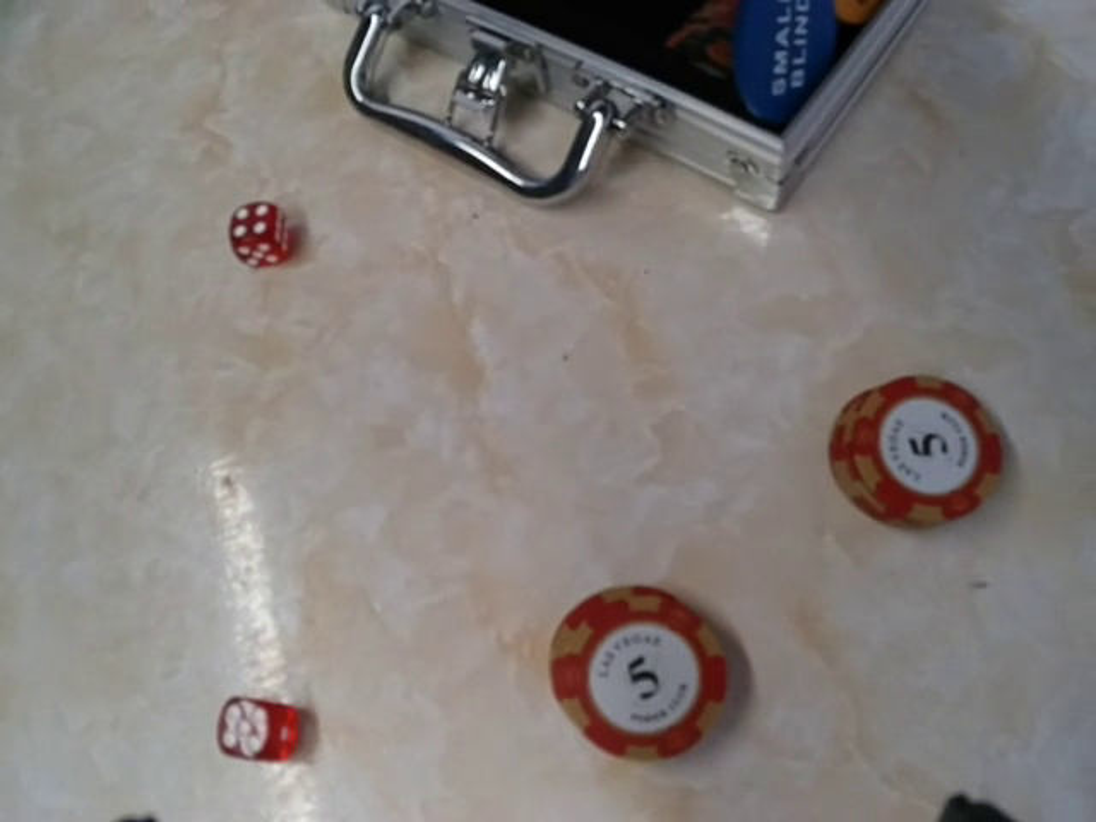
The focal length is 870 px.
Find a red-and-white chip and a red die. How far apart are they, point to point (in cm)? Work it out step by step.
Red-and-white chip: pixel (637, 663), depth ≈ 20.5 cm
Red die: pixel (257, 728), depth ≈ 20.7 cm
Gap across the image ≈ 9.7 cm
Depth gap = 20.7 - 20.5 = 0.2 cm
Distance = √(gap across the image² + depth gap²) = √(9.7² + 0.2²) = 9.7 cm
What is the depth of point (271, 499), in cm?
24.8
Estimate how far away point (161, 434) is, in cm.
26.2
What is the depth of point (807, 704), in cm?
20.8
